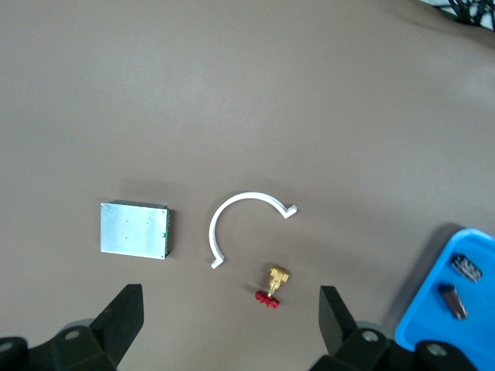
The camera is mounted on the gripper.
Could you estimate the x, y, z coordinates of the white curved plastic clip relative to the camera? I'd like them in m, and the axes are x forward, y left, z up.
(0.556, -0.073, -0.043)
